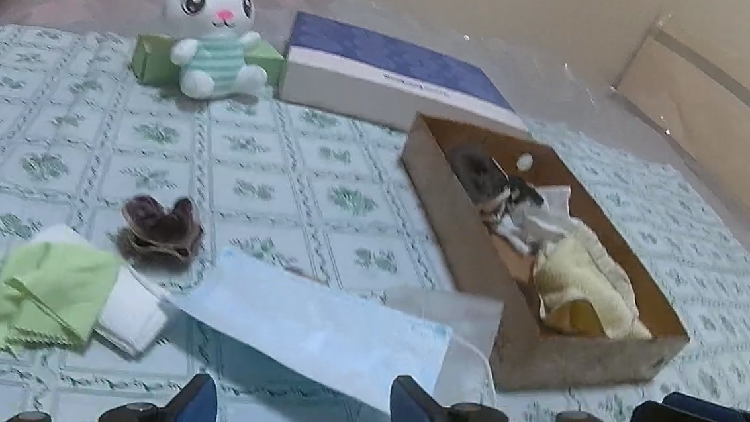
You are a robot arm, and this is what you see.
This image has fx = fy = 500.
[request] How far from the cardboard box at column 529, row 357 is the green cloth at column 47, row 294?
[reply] around 32.5 centimeters
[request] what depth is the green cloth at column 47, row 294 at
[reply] around 26.7 centimeters
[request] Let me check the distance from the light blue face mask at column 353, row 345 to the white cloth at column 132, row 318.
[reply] around 13.9 centimeters
